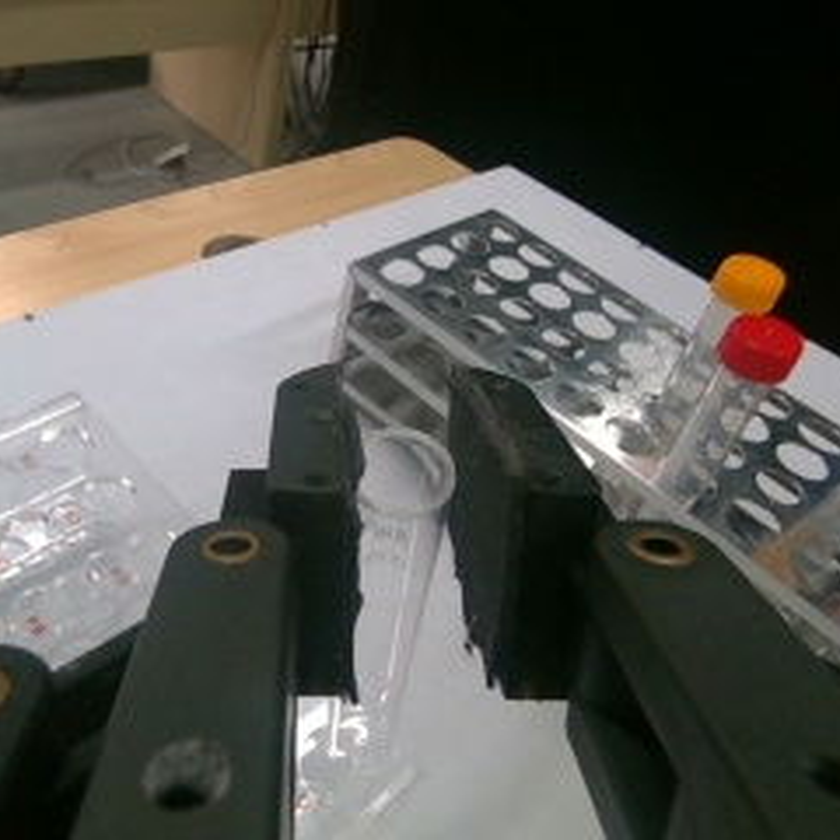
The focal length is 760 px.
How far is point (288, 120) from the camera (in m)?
1.884
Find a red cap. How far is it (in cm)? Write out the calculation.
Pixel: (757, 348)
Edges: (726, 330), (791, 363)
Span in the image = √((791 − 726)² + (363 − 330)²) = 73 px
Physical span ≈ 2.0 cm
Depth = focal length × physical span ÷ span in the image = 760 × 2.0 ÷ 73 = 20.8 cm
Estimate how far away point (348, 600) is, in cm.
8.1
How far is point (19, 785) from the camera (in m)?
0.052
